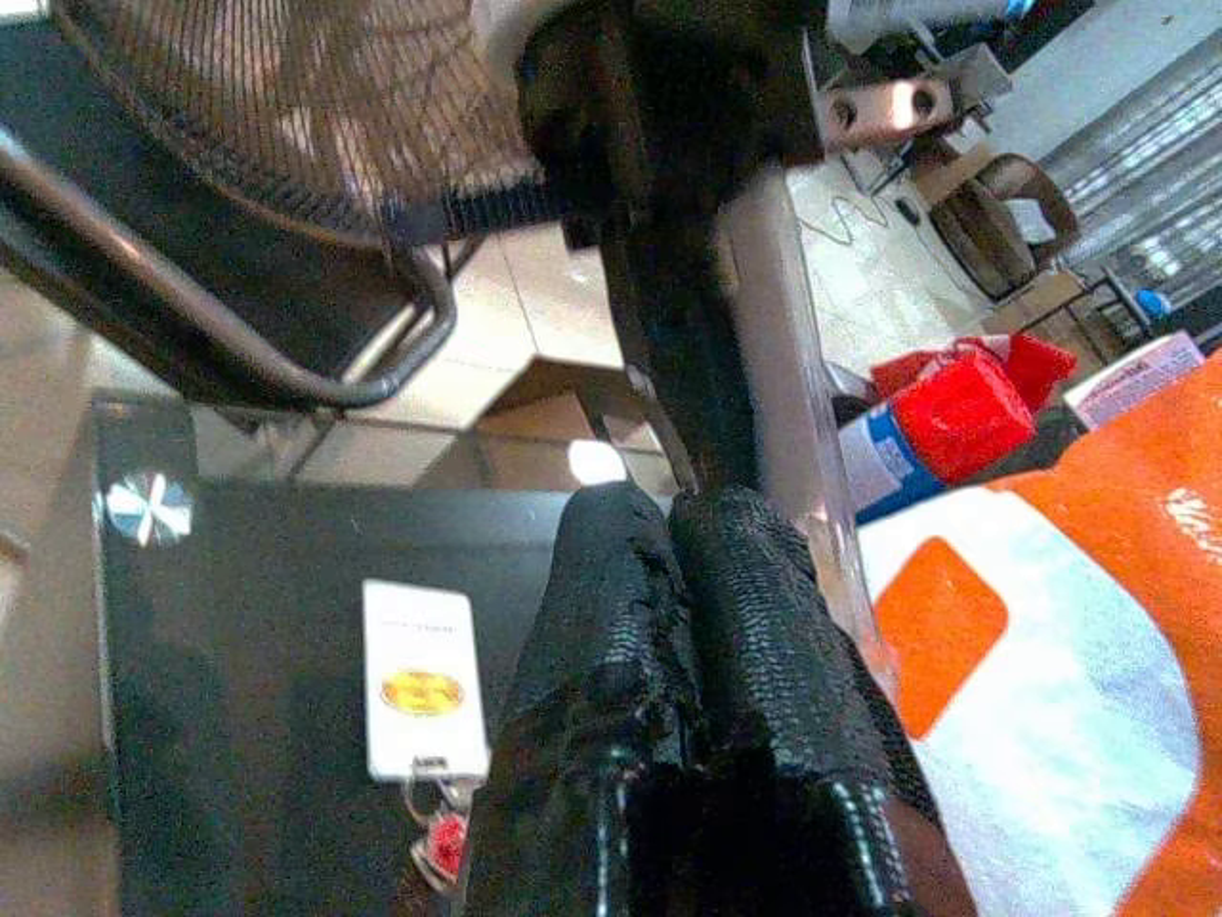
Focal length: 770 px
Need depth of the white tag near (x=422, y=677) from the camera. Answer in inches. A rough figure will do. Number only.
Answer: 12
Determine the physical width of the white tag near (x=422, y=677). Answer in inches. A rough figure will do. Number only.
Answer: 2
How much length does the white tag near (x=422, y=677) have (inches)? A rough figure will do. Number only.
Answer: 3
